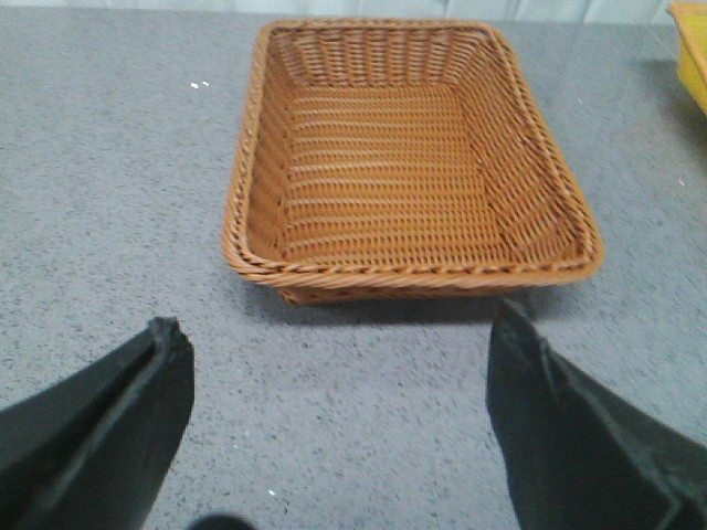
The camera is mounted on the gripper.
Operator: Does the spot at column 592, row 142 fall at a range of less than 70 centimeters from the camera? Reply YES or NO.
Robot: YES
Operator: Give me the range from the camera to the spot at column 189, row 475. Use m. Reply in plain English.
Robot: The distance from the camera to the spot at column 189, row 475 is 0.303 meters.
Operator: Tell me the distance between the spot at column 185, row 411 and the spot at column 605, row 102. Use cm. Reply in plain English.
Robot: The distance of the spot at column 185, row 411 from the spot at column 605, row 102 is about 60.1 centimeters.
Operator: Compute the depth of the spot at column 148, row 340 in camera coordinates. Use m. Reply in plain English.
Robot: Relative to the camera, the spot at column 148, row 340 sits at a depth of 0.095 meters.
